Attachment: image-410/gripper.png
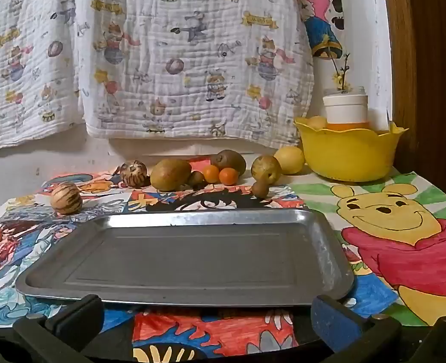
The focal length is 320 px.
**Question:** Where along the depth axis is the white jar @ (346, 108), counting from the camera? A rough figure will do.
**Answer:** 49 cm

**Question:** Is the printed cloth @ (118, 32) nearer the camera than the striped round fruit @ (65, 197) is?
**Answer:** no

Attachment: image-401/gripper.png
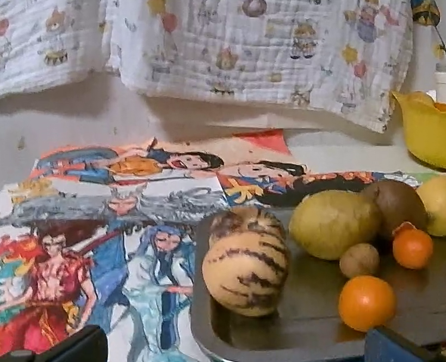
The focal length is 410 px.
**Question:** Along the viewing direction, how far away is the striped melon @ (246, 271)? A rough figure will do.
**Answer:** 22 cm

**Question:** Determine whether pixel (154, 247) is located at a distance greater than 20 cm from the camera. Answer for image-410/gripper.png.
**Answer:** yes

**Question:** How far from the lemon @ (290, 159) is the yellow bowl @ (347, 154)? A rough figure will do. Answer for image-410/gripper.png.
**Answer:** 12 cm

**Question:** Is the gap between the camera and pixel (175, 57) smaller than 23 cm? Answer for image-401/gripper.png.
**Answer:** no

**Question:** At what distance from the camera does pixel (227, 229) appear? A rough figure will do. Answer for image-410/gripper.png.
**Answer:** 36 cm

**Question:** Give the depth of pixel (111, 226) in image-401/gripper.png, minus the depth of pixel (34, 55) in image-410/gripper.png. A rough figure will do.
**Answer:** -26 cm

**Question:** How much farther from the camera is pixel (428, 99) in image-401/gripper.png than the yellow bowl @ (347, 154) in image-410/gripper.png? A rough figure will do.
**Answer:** 10 cm

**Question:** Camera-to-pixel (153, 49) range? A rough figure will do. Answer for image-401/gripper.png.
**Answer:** 50 cm

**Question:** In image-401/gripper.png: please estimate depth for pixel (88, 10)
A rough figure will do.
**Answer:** 51 cm

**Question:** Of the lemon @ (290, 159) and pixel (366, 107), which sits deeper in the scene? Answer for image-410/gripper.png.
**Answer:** the lemon @ (290, 159)

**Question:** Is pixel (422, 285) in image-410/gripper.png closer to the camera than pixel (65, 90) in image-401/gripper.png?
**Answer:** yes

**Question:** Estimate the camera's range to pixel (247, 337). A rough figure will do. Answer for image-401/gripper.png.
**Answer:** 22 cm

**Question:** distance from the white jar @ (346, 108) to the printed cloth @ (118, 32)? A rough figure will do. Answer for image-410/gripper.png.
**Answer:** 45 cm

